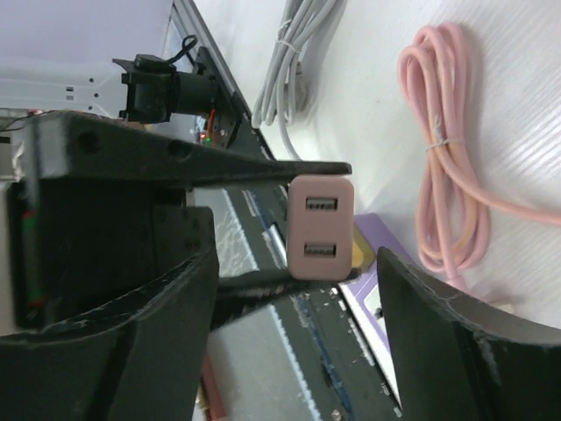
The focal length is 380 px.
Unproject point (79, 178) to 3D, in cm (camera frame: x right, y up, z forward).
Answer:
(-6.3, 1.0, 12.3)

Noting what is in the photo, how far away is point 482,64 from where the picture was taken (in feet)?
0.798

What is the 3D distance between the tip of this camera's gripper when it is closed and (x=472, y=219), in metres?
0.151

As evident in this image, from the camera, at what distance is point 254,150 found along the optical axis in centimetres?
50.6

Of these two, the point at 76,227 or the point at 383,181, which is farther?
the point at 383,181

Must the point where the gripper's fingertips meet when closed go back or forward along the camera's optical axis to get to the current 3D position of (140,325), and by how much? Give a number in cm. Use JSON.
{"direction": "back", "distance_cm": 6.7}

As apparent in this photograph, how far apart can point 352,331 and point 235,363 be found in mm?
285

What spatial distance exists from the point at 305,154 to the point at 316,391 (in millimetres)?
257

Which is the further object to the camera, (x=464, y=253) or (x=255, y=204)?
(x=255, y=204)

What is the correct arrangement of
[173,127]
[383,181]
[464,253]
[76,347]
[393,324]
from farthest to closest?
[173,127]
[383,181]
[464,253]
[393,324]
[76,347]

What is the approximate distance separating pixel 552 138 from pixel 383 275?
15.4 centimetres

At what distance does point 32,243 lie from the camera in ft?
0.405

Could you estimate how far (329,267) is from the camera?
0.478 ft

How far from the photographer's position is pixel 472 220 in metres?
0.241

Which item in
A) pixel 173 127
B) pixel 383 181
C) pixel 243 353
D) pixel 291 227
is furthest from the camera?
pixel 173 127

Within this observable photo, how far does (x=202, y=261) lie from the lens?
13.0cm

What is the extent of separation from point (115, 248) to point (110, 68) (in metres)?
0.422

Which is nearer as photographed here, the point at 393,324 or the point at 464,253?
the point at 393,324

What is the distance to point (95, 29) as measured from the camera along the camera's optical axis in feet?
2.496

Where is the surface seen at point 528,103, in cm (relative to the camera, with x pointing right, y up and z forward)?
(15.0, 6.5, 22.1)

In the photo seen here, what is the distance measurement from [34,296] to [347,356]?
11.96 inches

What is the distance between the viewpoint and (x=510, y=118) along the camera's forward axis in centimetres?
23.0

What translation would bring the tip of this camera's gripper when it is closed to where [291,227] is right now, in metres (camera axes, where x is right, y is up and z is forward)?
(-0.002, 0.011, -0.003)

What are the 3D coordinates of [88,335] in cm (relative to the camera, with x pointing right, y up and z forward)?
(-3.4, -2.2, 6.8)

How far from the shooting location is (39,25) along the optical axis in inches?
28.41

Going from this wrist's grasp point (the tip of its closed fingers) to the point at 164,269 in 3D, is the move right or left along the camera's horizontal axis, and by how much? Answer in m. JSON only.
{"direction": "left", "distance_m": 0.057}

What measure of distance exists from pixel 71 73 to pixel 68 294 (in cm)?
43.0
